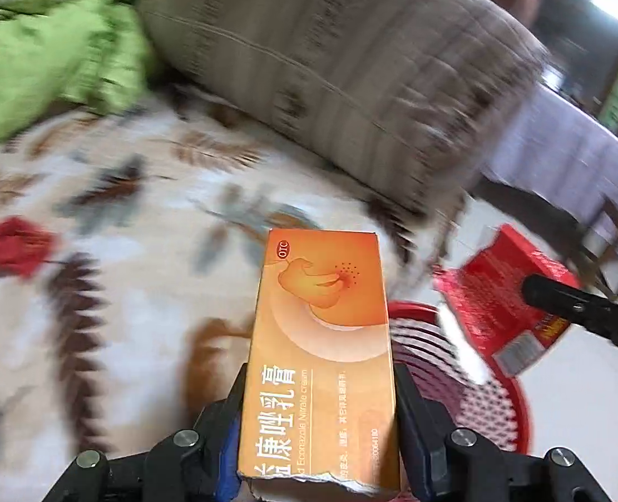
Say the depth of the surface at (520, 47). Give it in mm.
About 305 millimeters

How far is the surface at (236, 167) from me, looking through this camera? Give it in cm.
About 46.3 centimeters

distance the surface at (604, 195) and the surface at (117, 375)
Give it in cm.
About 200.7 centimeters

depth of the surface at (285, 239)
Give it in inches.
About 5.4 inches

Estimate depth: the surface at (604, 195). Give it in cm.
About 126.1 centimeters

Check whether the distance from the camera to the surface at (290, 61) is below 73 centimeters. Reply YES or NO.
YES

